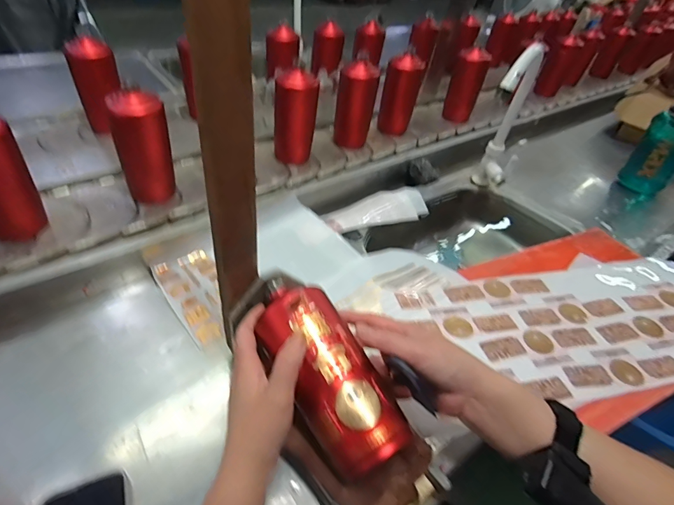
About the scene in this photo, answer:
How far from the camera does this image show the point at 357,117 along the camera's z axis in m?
0.839

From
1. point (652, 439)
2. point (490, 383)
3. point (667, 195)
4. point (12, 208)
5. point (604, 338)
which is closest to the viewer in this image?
point (490, 383)

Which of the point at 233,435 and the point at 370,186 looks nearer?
the point at 233,435

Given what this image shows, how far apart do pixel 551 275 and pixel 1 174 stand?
32.46 inches

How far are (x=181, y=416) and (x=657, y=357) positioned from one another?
2.059 feet

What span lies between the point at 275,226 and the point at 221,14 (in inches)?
16.67

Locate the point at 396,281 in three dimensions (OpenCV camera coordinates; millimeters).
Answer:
(91, 45, 603)

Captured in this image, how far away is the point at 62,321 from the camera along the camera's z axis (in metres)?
0.490

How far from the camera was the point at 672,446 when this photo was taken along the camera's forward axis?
2.855 feet

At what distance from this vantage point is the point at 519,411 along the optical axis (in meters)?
0.344

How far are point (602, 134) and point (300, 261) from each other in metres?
1.077

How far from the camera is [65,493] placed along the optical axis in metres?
0.333

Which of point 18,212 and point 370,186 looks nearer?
point 18,212

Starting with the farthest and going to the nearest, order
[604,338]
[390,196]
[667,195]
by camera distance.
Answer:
[667,195], [390,196], [604,338]

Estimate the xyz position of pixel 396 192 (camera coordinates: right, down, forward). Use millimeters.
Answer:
(120, -124, 803)

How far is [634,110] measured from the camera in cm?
115.0

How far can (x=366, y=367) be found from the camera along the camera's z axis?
13.85 inches

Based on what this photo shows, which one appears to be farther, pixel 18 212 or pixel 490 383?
pixel 18 212

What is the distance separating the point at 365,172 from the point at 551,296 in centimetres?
40.9

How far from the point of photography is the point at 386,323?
403 millimetres

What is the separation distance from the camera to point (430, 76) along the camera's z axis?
1.210m

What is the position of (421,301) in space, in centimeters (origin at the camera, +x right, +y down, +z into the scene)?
(12.1, 7.2, 56.9)

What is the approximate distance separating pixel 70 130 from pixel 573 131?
132.5 centimetres
